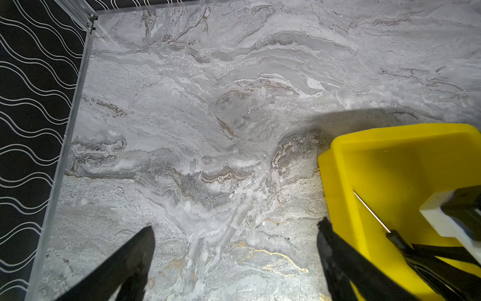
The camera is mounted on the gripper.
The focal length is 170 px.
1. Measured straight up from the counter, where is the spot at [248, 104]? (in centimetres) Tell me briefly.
Measured up from the counter, the spot at [248, 104] is at 0.0 centimeters.
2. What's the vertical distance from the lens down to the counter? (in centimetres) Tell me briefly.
The camera is 29.1 centimeters above the counter.
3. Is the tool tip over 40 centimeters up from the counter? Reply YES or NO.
NO
